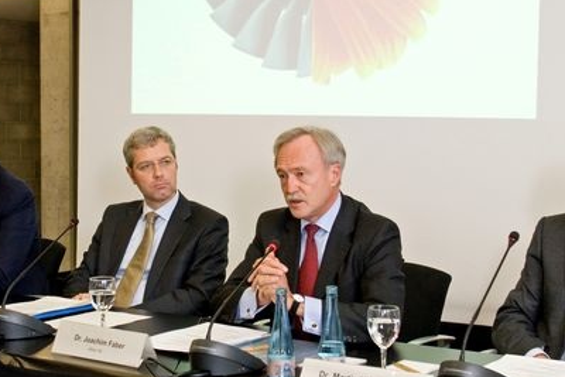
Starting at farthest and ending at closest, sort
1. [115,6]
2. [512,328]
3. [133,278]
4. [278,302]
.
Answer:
[115,6]
[133,278]
[512,328]
[278,302]

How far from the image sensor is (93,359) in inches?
102

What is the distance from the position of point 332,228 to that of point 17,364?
1102 millimetres

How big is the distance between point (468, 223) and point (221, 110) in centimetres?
135

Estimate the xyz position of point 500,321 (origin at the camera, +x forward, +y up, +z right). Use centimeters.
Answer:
(322, -39, 64)

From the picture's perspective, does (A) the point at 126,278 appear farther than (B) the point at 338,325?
Yes

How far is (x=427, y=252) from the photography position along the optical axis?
14.9ft

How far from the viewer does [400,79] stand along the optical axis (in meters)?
4.56

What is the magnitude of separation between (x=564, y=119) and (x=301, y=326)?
160 centimetres

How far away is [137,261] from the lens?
3.81m

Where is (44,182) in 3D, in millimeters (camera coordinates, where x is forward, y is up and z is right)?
(6112, 31, -1315)

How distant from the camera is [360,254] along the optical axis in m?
3.26

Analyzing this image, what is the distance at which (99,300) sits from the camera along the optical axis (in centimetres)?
287

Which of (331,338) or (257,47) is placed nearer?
(331,338)

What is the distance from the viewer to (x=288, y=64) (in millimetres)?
4872

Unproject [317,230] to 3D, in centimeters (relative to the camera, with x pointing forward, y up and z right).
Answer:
(337, -13, 11)

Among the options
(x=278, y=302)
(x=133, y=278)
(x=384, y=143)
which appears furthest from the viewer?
(x=384, y=143)

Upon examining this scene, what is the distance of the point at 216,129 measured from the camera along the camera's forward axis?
5162 mm

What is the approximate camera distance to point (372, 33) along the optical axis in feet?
15.2

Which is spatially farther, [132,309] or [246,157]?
[246,157]

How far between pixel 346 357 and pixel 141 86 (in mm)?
3136

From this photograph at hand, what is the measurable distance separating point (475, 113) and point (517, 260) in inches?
24.0

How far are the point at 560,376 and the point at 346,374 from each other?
52 cm
